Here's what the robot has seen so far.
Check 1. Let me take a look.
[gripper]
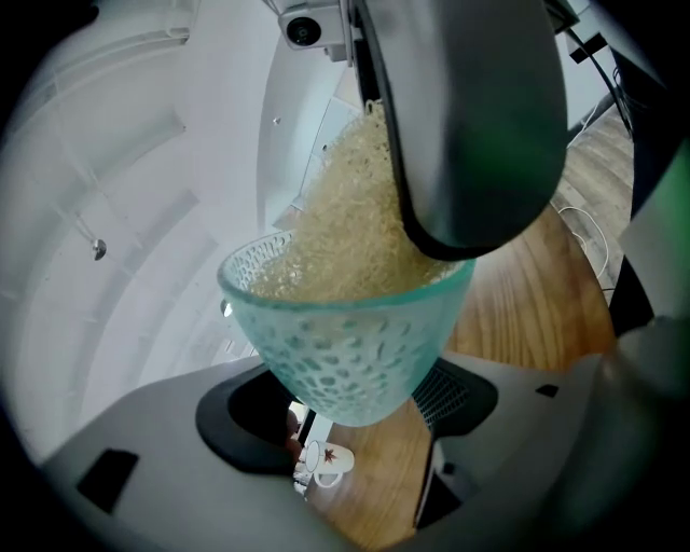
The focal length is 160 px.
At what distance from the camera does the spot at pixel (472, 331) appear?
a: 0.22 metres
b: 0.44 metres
a
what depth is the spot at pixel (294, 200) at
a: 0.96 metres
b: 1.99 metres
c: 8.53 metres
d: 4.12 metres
d
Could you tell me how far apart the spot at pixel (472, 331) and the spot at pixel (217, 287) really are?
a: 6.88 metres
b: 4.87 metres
b
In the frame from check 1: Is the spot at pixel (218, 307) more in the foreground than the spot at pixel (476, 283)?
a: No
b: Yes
a
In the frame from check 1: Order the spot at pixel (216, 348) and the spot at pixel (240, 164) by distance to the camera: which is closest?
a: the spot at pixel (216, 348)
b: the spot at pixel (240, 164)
b
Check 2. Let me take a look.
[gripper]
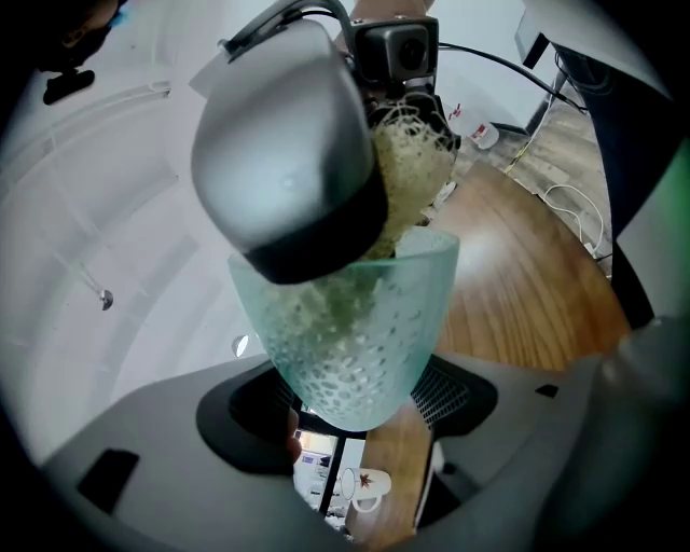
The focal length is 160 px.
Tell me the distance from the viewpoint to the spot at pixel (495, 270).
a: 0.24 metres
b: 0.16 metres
a
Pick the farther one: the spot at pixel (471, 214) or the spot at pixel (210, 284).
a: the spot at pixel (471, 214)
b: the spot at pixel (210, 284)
b
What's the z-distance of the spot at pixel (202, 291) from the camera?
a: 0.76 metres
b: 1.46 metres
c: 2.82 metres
c
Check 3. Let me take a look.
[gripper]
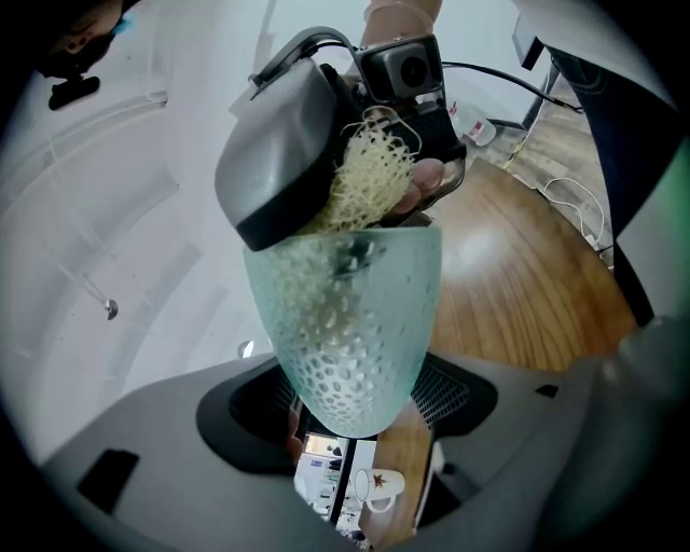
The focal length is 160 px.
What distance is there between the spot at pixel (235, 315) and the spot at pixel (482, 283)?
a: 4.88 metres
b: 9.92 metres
a
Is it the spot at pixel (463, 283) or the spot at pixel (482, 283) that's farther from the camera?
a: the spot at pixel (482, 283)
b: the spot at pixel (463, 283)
b
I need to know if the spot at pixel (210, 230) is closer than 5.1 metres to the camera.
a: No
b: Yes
b
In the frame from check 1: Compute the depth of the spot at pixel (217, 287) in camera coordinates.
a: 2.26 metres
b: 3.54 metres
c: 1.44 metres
b
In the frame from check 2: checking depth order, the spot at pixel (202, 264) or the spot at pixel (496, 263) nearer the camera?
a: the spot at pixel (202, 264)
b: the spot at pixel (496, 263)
b
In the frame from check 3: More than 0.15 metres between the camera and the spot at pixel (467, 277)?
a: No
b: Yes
b
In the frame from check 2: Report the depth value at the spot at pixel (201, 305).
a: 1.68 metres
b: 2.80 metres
b
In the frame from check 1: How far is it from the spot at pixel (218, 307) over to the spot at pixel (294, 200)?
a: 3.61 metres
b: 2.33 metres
a
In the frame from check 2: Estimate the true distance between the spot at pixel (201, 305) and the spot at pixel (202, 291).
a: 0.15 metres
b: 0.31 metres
b
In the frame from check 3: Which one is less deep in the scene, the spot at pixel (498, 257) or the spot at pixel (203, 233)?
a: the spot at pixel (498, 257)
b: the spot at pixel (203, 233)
a
